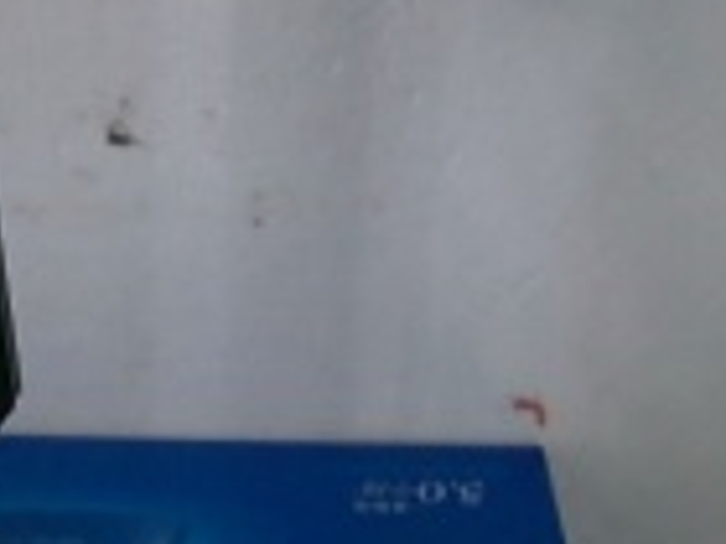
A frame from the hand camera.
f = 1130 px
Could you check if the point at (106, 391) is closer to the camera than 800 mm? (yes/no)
Yes
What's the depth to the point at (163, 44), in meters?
0.293 m
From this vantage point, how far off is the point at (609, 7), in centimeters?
28.5 cm
